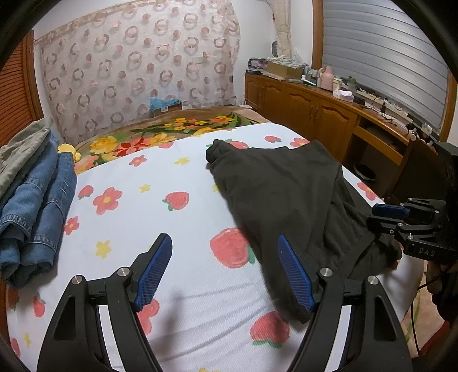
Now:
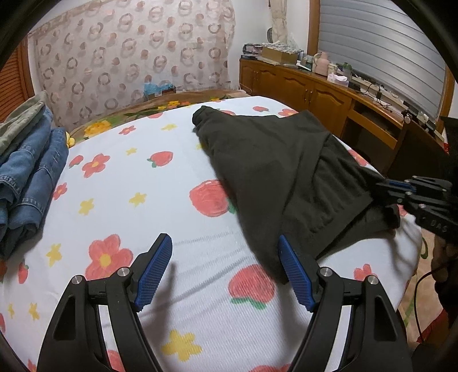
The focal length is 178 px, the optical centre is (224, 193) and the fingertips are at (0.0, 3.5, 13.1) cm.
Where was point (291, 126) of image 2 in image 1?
[303, 160]
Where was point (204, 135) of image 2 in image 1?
[221, 178]
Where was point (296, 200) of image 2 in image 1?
[311, 248]
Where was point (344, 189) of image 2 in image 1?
[350, 231]
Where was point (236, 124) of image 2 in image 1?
[252, 164]
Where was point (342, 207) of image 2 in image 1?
[349, 248]
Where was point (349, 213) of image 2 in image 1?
[355, 254]
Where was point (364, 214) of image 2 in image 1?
[366, 252]
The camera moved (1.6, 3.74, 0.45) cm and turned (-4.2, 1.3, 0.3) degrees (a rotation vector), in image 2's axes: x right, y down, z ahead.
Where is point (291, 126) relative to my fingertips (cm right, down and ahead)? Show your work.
In image 1: (303, 160)
Lens distortion: too large to triangulate
Depth by eye ≈ 25.9 cm
Right of the camera ≈ 11.0 cm
Down from the camera ≈ -11.0 cm
Offset = (right, down, depth) - fingertips = (11.0, -11.0, 25.9) - (0.0, 3.5, 13.1) = (11.0, -14.5, 12.8) cm
Between the fingers? no
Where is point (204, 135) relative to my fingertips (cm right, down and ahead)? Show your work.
In image 1: (221, 178)
Lens distortion: small
Corrected for the turn = (221, 178) rotated by (4.2, -1.3, -0.3) degrees = (217, 165)
Disparity in y = 165 - 135 = 30 px
Pixels from centre = 165 - 193 = -28 px
Depth = (focal length · move down - pixels from centre · move ahead) / disparity = (178 · 3.74 - (-28) · 0.45) / 30 = (665.72 - (-12.6)) / 30 = 678.32 / 30 = 22.6 cm
Right of the camera ≈ -2.6 cm
Down from the camera ≈ -7.7 cm
Offset = (right, down, depth) - fingertips = (-2.6, -7.7, 22.6) - (0.0, 3.5, 13.1) = (-2.6, -11.2, 9.5) cm
Between the fingers? no
